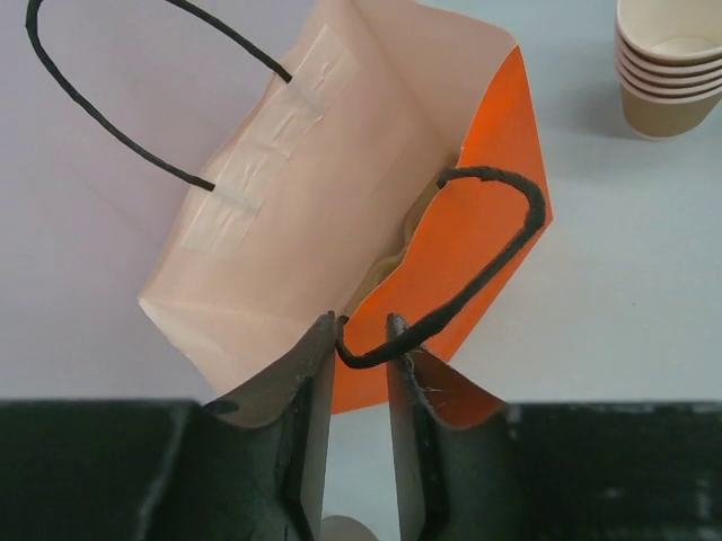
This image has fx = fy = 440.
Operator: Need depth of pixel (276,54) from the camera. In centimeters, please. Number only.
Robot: 48.7
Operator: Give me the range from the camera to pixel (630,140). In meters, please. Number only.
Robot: 0.397
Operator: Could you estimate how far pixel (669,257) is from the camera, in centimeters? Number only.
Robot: 36.8
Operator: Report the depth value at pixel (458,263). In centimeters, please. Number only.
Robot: 24.8
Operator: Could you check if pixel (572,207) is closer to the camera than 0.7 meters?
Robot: yep
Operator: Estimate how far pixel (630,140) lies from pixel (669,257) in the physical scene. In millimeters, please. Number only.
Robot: 113
